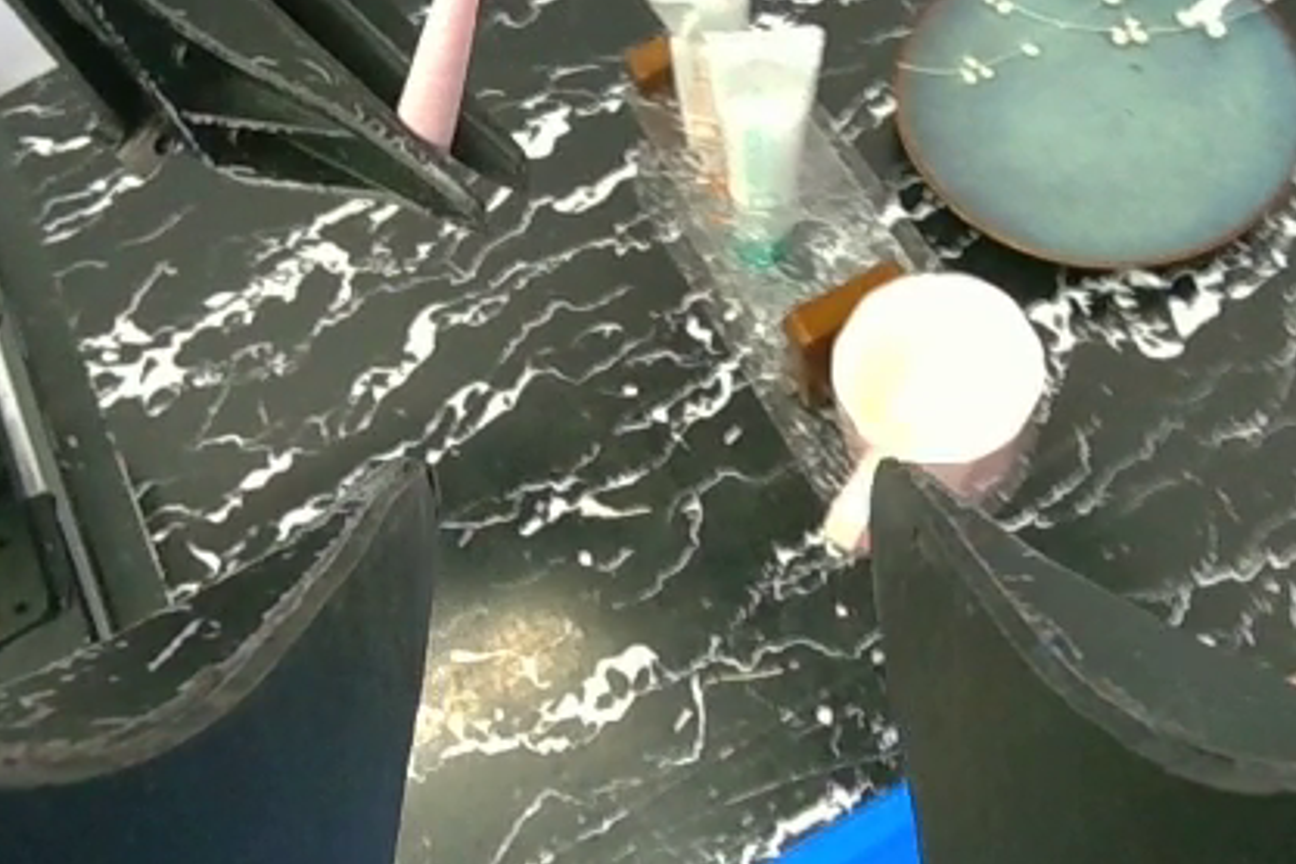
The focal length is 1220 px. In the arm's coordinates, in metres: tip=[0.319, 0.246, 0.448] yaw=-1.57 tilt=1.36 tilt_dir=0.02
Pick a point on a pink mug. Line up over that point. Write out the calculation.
Pink mug: pixel (943, 368)
Where the gripper would land: (800, 848)
Gap right in the image ≈ 0.072 m
Gap up in the image ≈ 0.167 m
Image right, in the arm's axes = (cos(yaw), sin(yaw)) = (cos(-1.57), sin(-1.57)) = (0.001, -1.000)
Image up, in the arm's axes = (-sin(yaw), cos(yaw)) = (1.000, 0.001)
Move = gap right × image right + gap up × image up = 0.072 × (0.001, -1.000) + 0.167 × (1.000, 0.001) = (0.167, -0.072) m
Target = tip + move = (0.319, 0.246) + (0.167, -0.072) = (0.486, 0.174) m
Distance to move = √(0.167² + (-0.072)²) = 0.182 m
Lined up to begin with (within 0.02 m)? 0.182 ≥ 0.02, so no
